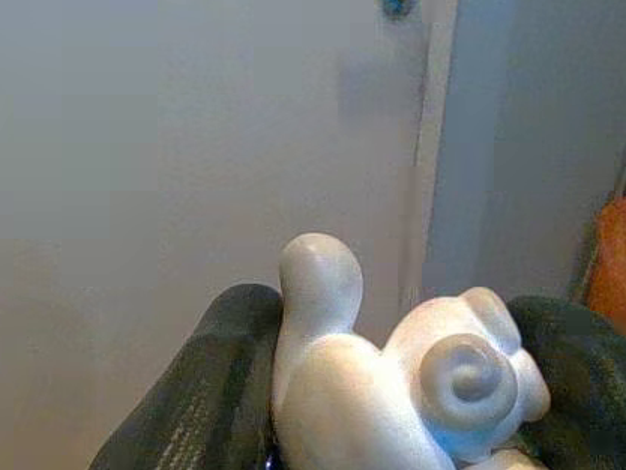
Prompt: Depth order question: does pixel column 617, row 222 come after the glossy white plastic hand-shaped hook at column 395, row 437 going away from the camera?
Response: yes

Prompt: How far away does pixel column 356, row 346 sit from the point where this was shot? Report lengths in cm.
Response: 7.9 cm

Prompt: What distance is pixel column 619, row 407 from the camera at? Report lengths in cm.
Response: 6.5 cm

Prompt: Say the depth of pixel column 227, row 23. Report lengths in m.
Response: 0.723 m

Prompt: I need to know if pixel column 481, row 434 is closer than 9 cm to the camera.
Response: yes

